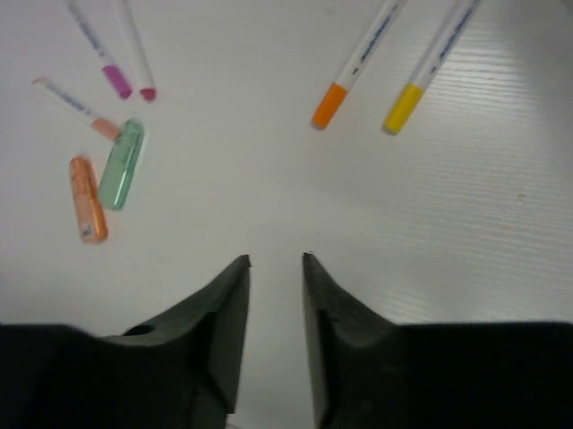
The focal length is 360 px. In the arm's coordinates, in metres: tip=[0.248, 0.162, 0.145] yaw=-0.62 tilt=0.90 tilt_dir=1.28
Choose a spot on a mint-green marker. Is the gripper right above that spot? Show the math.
Mint-green marker: pixel (118, 174)
Going straight down, the gripper lands at: (344, 235)
Gap right in the image ~ -0.210 m
Gap up in the image ~ 0.054 m
Image right, in the arm's axes = (cos(yaw), sin(yaw)) = (cos(-0.62), sin(-0.62)) = (0.814, -0.581)
Image up, in the arm's axes = (-sin(yaw), cos(yaw)) = (0.581, 0.814)
Move = gap right * image right + gap up * image up = -0.210 * (0.814, -0.581) + 0.054 * (0.581, 0.814) = (-0.140, 0.166) m
New position = tip + move = (0.248, 0.162) + (-0.140, 0.166) = (0.108, 0.328) m
Length of the move = sqrt((-0.140)**2 + 0.166**2) = 0.217 m
Lined up (within 0.02 m)? 0.217 >= 0.02, so no
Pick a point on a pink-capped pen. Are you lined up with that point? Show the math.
Pink-capped pen: pixel (112, 71)
Going straight down, the gripper lands at: (344, 235)
Gap right in the image ~ -0.213 m
Gap up in the image ~ 0.150 m
Image right, in the arm's axes = (cos(yaw), sin(yaw)) = (cos(-0.62), sin(-0.62)) = (0.814, -0.581)
Image up, in the arm's axes = (-sin(yaw), cos(yaw)) = (0.581, 0.814)
Move = gap right * image right + gap up * image up = -0.213 * (0.814, -0.581) + 0.150 * (0.581, 0.814) = (-0.086, 0.246) m
New position = tip + move = (0.248, 0.162) + (-0.086, 0.246) = (0.162, 0.408) m
Length of the move = sqrt((-0.086)**2 + 0.246**2) = 0.261 m
Lined up (within 0.02 m)? 0.261 >= 0.02, so no
